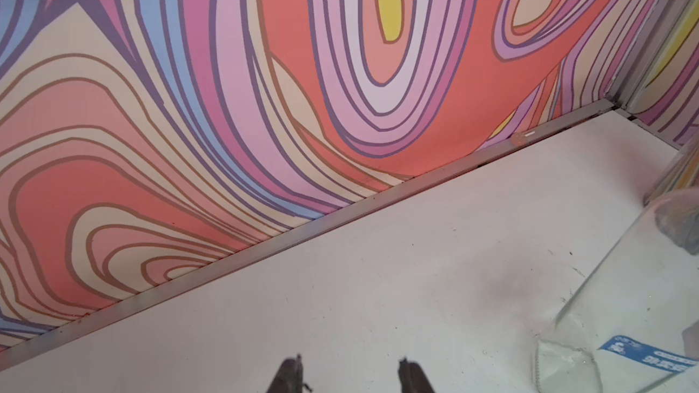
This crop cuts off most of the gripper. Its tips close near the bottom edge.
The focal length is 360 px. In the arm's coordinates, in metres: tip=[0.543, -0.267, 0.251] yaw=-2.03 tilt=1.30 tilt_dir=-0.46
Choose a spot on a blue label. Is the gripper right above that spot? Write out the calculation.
Blue label: at (646, 358)
Spot straight below the gripper: below the image
Gap right in the image ~ 0.179 m
Gap up in the image ~ 0.055 m
Image right, in the arm's axes = (cos(yaw), sin(yaw)) = (cos(-2.03), sin(-2.03)) = (-0.443, -0.896)
Image up, in the arm's axes = (-sin(yaw), cos(yaw)) = (0.896, -0.443)
Move = gap right * image right + gap up * image up = 0.179 * (-0.443, -0.896) + 0.055 * (0.896, -0.443) = (-0.030, -0.185) m
Target = tip + move = (0.543, -0.267) + (-0.030, -0.185) = (0.513, -0.452) m
Distance to move = sqrt((-0.030)**2 + (-0.185)**2) = 0.187 m
Lined up (within 0.02 m)? 0.187 >= 0.02, so no
